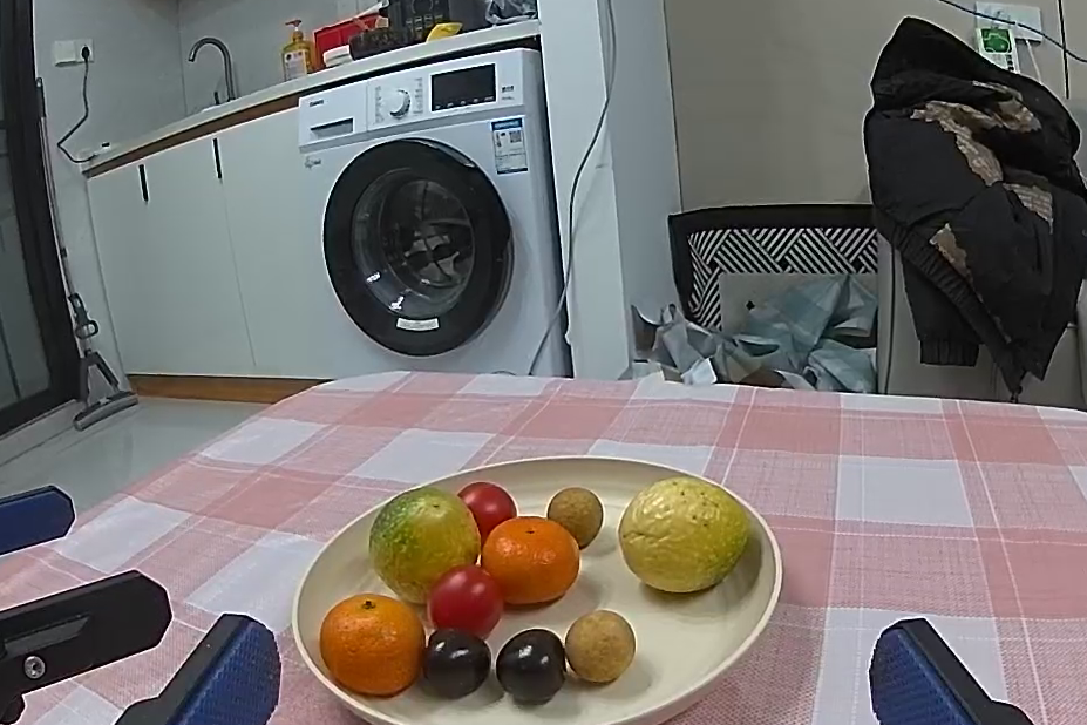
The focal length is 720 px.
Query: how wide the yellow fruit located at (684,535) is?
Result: 51 millimetres
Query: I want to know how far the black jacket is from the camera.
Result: 856 millimetres
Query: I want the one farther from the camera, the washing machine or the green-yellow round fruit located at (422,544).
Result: the washing machine
